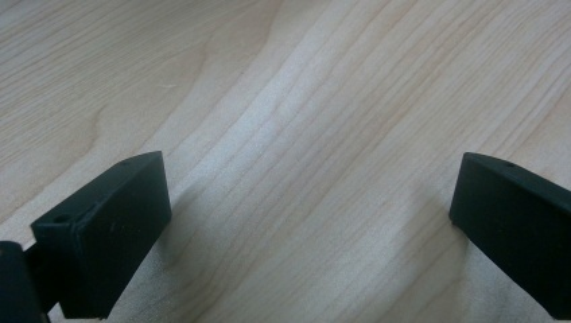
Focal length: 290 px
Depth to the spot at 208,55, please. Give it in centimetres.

Maybe 13.7 cm.

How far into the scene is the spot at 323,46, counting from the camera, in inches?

About 5.5 in from the camera.

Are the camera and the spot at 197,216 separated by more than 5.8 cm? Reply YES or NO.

YES

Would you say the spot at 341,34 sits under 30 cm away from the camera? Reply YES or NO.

YES

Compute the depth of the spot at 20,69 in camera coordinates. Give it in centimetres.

I'd say 13.4 cm.

